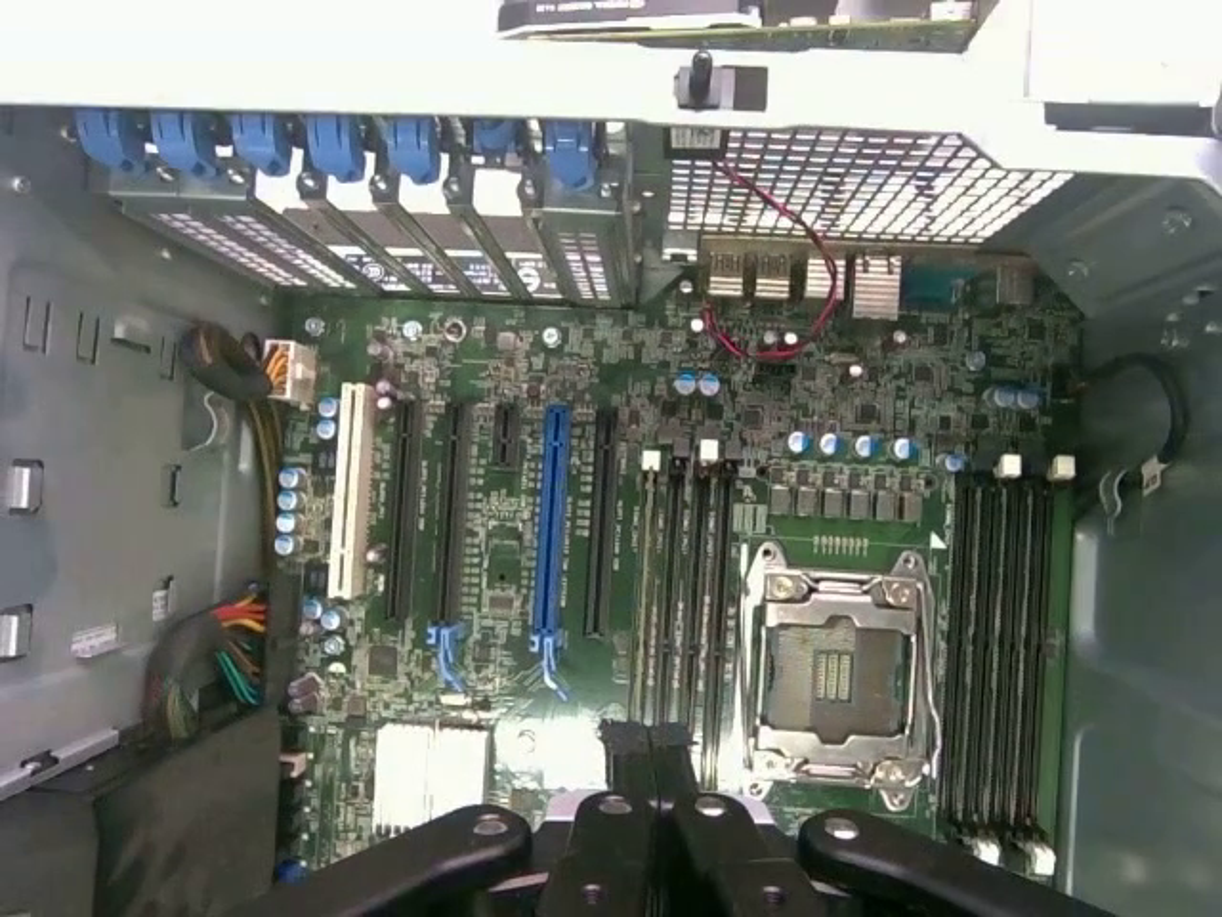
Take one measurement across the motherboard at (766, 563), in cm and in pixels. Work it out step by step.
Actual size: about 31.8 cm
Edges: (281, 559), (1065, 567)
Apparent size = sqrt((1065 - 281)^2 + (567 - 559)^2) = 784 px
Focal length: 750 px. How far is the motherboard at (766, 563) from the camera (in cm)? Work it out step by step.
Depth = focal length * actual size / apparent size = 750 * 31.8 / 784 = 30.4 cm
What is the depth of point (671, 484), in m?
0.304
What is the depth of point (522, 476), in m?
0.309
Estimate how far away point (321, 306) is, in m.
0.315
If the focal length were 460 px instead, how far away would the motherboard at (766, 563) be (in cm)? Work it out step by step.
Depth = focal length * actual size / apparent size = 460 * 31.8 / 784 = 18.7 cm
